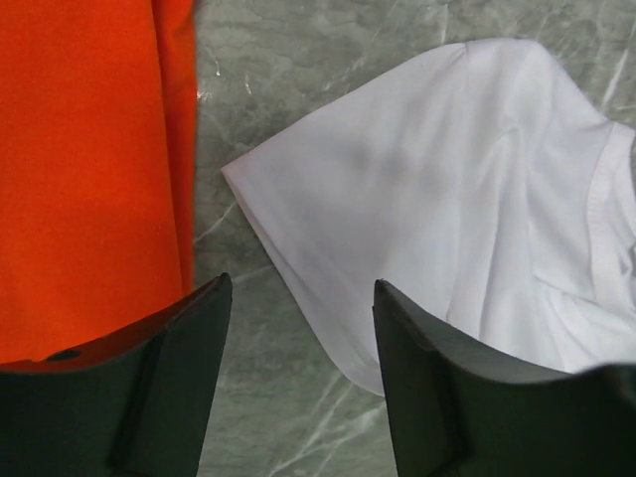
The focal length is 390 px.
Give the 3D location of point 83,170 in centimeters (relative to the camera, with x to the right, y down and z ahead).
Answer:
(-8.7, -2.6, 14.4)

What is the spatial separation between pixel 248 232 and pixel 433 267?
115mm

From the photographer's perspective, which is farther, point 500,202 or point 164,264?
point 500,202

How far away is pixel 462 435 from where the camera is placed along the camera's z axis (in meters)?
0.061

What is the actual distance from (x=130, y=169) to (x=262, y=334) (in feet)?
0.369

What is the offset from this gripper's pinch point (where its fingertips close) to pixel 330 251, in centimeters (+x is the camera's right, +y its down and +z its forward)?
(1.4, -1.2, 6.5)

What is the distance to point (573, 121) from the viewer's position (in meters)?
0.233

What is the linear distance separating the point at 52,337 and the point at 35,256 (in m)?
0.034

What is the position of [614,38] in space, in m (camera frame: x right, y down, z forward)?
(0.178, -0.121, 0.231)

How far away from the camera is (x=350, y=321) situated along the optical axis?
0.757 ft

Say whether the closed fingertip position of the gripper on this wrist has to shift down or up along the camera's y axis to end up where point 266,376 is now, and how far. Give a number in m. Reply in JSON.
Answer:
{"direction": "down", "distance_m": 0.061}

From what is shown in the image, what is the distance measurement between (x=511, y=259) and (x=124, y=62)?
0.751ft

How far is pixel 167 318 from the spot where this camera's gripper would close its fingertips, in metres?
0.059

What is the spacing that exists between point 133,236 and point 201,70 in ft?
0.260

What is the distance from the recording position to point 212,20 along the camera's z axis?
0.168 m

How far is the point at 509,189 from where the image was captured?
0.760ft

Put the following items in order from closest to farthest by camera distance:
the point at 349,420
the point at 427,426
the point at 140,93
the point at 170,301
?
1. the point at 427,426
2. the point at 140,93
3. the point at 170,301
4. the point at 349,420

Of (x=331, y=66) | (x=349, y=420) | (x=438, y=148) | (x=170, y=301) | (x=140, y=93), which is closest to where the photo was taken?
(x=140, y=93)

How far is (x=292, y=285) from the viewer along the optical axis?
0.702 feet

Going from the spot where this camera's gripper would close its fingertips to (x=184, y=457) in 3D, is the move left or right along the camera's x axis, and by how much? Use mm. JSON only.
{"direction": "left", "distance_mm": 29}

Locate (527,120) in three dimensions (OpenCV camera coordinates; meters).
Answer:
(0.117, -0.067, 0.214)

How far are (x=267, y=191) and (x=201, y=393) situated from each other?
4.25 inches

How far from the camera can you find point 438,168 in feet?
0.720

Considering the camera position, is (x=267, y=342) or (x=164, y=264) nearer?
(x=164, y=264)

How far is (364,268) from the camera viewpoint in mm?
224

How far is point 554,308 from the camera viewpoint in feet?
0.879
